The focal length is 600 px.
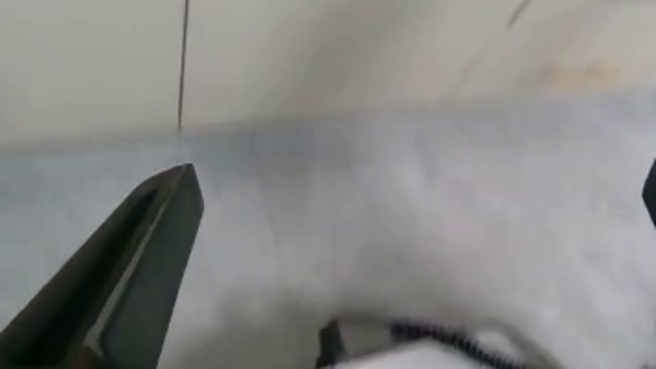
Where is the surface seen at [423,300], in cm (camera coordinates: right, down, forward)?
(14.8, 18.2, 92.1)

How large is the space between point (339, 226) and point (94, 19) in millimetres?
478

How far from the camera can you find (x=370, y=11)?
0.67 metres

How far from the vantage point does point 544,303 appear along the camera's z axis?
38.30 inches

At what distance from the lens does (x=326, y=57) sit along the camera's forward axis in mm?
737

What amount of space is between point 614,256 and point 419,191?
393mm

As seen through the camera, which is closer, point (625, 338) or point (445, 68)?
point (445, 68)

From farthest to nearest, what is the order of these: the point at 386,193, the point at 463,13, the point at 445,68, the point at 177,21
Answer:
the point at 386,193
the point at 445,68
the point at 463,13
the point at 177,21

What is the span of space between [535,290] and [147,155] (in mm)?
654

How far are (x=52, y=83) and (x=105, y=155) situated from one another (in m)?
0.23

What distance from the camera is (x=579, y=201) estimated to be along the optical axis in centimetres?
107.4

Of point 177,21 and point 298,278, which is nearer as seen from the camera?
point 177,21

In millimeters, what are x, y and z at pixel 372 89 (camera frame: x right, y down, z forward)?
(61, -134, 843)

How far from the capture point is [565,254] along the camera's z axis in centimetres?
102.0

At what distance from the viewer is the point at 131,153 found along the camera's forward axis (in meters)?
0.88

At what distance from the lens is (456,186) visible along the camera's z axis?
1.01 metres

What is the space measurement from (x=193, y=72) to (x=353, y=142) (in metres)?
0.36

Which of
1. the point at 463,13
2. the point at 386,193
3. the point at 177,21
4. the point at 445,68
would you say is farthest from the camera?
the point at 386,193

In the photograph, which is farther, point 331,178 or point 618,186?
point 618,186

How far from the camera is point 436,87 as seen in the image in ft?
2.91

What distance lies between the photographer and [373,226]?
948 mm

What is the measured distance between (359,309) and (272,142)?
0.29 m

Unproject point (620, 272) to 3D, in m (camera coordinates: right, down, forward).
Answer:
(0.530, 0.160, 1.038)
